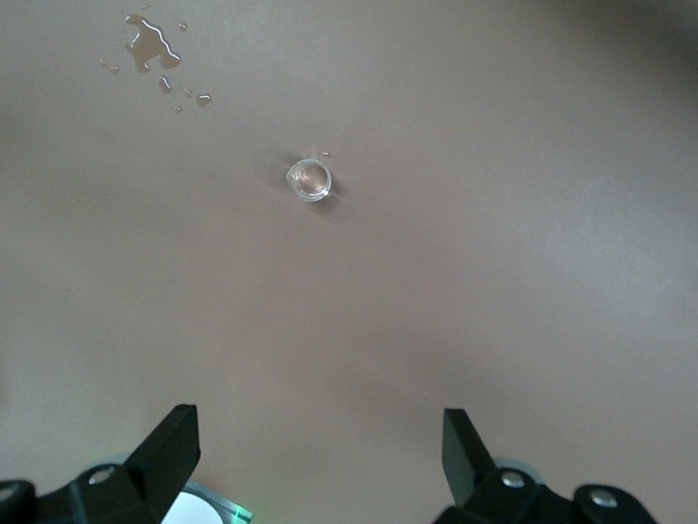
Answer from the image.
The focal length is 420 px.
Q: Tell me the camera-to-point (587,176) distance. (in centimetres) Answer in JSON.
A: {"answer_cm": 53.3}
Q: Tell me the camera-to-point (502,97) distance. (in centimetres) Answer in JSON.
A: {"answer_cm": 51.6}
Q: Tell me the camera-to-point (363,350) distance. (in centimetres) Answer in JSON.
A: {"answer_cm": 59.1}
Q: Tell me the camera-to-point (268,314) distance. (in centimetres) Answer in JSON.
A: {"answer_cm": 58.5}
